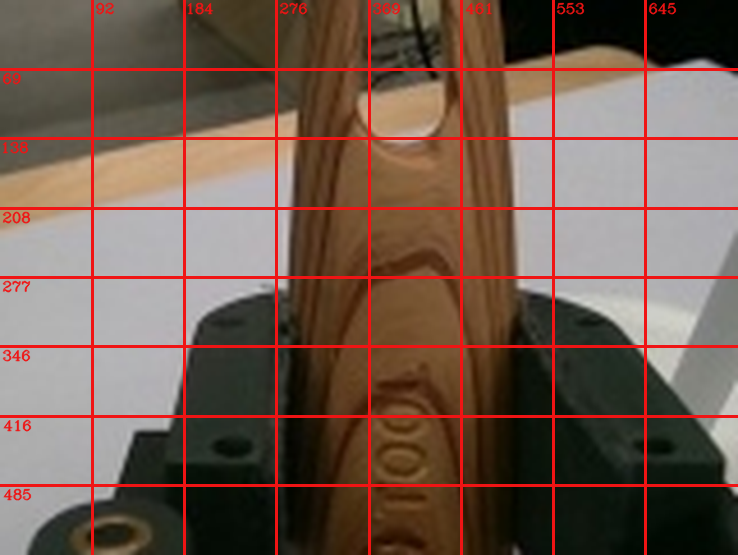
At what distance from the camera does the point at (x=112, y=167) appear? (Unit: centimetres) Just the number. 52
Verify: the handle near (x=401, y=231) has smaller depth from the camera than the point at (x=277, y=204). yes
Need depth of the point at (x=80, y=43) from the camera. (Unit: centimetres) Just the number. 203
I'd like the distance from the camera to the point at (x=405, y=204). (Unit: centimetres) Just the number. 9
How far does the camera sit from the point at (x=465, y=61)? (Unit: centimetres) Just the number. 10
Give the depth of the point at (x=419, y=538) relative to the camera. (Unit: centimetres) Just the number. 9
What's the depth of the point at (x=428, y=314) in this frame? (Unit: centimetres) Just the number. 9
